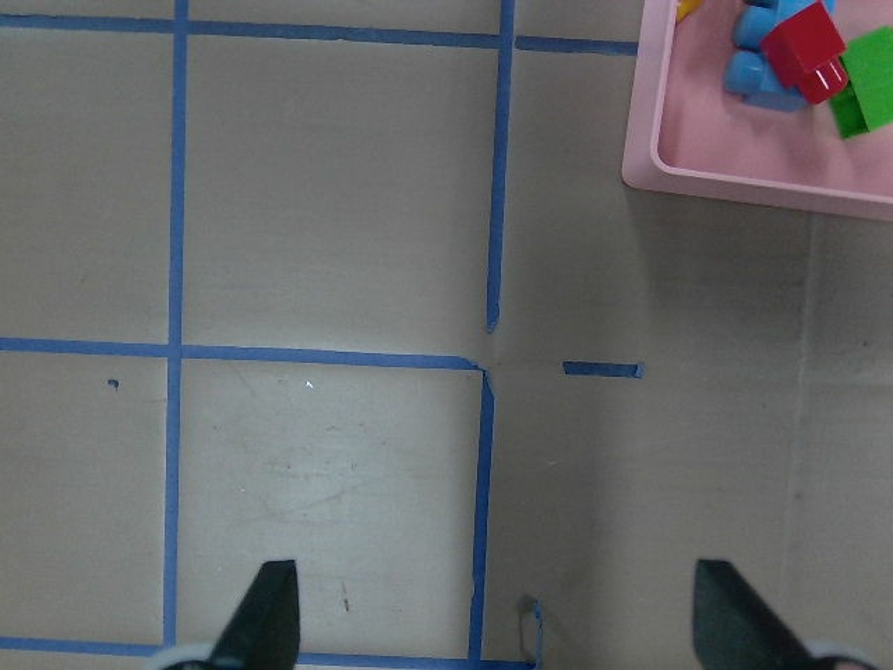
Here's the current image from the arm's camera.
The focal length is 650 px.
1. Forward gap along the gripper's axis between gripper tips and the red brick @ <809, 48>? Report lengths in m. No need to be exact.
Roughly 0.28 metres.
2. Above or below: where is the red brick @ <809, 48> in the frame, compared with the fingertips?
Above.
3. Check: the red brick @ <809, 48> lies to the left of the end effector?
No.
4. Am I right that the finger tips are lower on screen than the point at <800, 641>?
No.
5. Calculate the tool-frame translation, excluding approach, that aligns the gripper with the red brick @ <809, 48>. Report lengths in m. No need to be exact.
Right 0.22 metres; up 0.21 metres.
